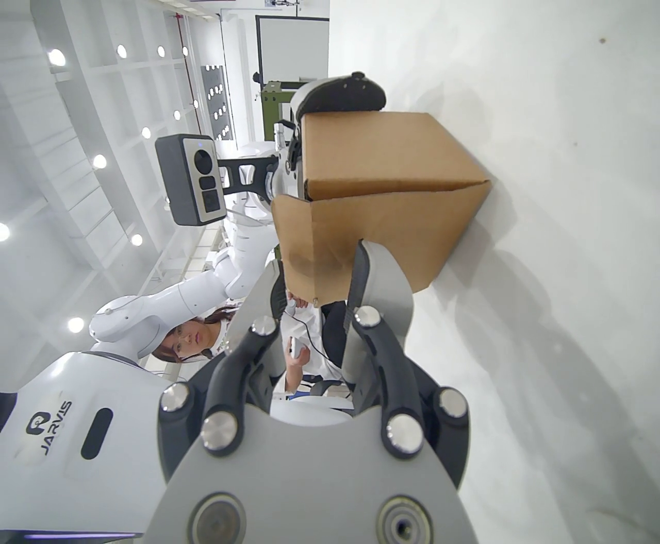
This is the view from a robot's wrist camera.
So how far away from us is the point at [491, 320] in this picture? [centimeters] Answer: 10.7 centimetres
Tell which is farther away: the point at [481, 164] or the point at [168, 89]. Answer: the point at [168, 89]
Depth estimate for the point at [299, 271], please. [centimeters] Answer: 13.4 centimetres
